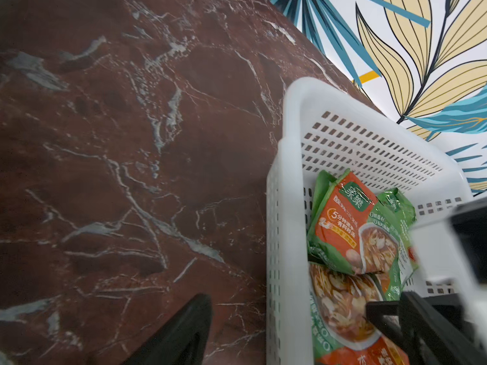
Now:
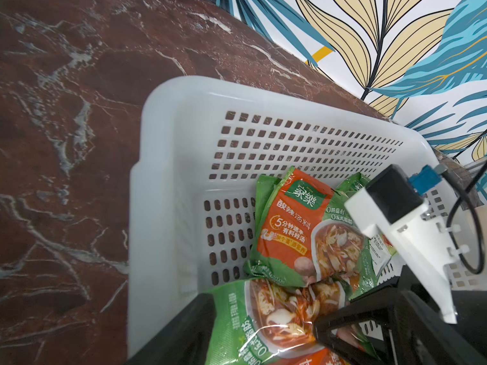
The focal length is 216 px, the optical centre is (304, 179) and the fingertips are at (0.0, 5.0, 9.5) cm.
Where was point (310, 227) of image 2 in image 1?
[357, 225]
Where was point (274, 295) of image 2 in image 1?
[323, 283]
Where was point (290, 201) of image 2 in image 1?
[343, 199]
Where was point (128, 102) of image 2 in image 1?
[209, 94]
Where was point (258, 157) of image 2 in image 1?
[327, 154]
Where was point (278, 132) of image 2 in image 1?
[351, 136]
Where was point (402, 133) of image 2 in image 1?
[444, 161]
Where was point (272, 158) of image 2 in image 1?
[336, 157]
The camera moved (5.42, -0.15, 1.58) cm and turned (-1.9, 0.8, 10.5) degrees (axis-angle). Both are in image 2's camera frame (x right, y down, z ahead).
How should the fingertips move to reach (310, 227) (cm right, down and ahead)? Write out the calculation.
In image 1: (357, 225)
Lens distortion: small
Without the rotation = (357, 225) rotated by (1.9, -0.8, -10.5) degrees = (360, 207)
Shift in x = 360 - 310 = 50 px
Pixels from centre = 360 - 304 = 56 px
Depth = (focal length × move right - pixels from centre × move ahead) / shift = (216 × 5.42 - 56 × 1.58) / 50 = (1170.72 - 88.48) / 50 = 1082.24 / 50 = 21.6 cm
Right of the camera ≈ 0.6 cm
Down from the camera ≈ 4.5 cm
From the fingertips = (right, down, depth) - fingertips = (0.6, 4.5, 21.6) - (0.0, 5.0, 9.5) = (0.6, -0.5, 12.1) cm
Between the fingers? no
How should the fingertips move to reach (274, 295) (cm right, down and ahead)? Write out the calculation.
In image 1: (323, 283)
Lens distortion: small
Without the rotation = (323, 283) rotated by (1.9, -0.8, -10.5) degrees = (337, 269)
Shift in x = 337 - 274 = 63 px
Pixels from centre = 337 - 304 = 33 px
Depth = (focal length × move right - pixels from centre × move ahead) / shift = (216 × 5.42 - 33 × 1.58) / 63 = (1170.72 - 52.14) / 63 = 1118.58 / 63 = 17.8 cm
Right of the camera ≈ -2.5 cm
Down from the camera ≈ 9.0 cm
From the fingertips = (right, down, depth) - fingertips = (-2.5, 9.0, 17.8) - (0.0, 5.0, 9.5) = (-2.5, 4.0, 8.3) cm
Between the fingers? no
